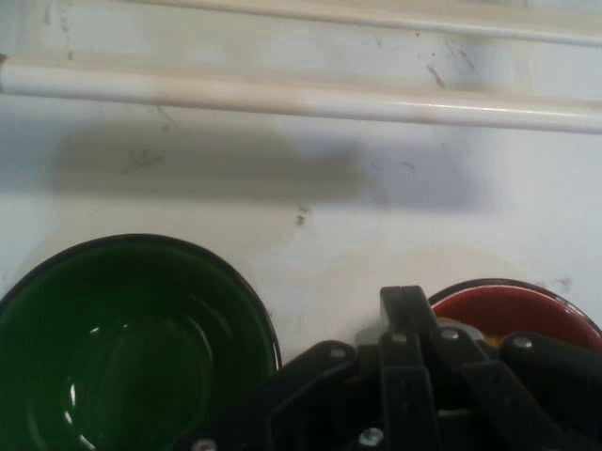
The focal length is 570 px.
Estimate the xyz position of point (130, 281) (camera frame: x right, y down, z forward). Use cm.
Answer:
(-9.4, 3.1, 31.4)

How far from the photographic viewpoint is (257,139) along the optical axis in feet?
1.267

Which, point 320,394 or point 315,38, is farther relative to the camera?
point 315,38

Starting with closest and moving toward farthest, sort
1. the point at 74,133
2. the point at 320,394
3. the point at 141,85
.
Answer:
the point at 320,394 < the point at 141,85 < the point at 74,133

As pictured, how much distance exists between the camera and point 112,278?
0.309 meters

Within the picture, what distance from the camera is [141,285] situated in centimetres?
31.7

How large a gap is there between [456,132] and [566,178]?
8.6 cm

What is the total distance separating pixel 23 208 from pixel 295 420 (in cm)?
28.7

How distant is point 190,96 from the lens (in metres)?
0.269

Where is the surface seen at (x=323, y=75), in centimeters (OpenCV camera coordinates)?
(1.6, -10.8, 41.3)

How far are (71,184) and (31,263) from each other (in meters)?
0.054

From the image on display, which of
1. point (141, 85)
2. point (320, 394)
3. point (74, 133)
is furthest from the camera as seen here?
point (74, 133)

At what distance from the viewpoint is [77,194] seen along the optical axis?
353 millimetres

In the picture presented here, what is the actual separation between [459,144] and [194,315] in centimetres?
22.3

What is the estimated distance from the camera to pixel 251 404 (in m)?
0.113

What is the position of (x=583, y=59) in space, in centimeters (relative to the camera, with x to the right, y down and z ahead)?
(22.5, -13.2, 45.7)

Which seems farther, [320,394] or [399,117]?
[399,117]

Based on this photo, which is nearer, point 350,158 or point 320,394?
point 320,394

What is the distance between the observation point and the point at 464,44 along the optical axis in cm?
44.5

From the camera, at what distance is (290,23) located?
421mm

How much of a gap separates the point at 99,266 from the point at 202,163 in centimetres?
10.5

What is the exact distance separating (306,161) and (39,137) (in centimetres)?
17.1

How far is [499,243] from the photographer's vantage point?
390 mm
